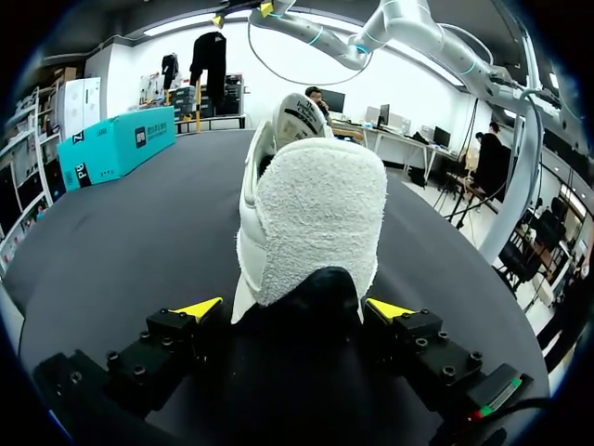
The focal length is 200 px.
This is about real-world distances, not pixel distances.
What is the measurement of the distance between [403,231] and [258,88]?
10.461ft

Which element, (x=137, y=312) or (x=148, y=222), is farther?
(x=148, y=222)

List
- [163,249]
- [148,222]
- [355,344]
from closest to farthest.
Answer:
1. [355,344]
2. [163,249]
3. [148,222]

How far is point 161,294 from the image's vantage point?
0.420 feet

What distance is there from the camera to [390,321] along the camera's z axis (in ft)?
0.250

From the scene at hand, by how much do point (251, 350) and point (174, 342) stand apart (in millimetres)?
66

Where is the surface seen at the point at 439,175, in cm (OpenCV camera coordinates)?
(334.8, -122.2, 354.4)

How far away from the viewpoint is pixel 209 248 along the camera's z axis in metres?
0.180

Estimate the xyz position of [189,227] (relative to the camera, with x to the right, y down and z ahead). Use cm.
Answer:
(-12.2, -0.1, 20.3)

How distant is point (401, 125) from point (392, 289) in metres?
3.973

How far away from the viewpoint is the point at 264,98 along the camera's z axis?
8.457 ft

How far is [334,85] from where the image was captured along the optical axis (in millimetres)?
2579

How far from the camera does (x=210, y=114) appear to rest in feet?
7.186

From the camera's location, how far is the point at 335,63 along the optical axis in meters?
2.334

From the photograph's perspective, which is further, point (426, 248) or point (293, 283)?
point (426, 248)

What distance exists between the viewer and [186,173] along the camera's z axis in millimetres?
340

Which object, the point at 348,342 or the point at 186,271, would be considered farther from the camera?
the point at 186,271

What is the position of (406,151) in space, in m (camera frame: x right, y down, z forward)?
(2.241, -1.536, 3.310)

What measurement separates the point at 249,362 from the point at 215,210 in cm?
18.8

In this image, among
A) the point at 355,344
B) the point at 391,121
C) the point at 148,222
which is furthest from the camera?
the point at 391,121

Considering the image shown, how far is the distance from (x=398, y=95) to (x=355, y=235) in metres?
4.102

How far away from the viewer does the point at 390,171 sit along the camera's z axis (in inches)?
129.62
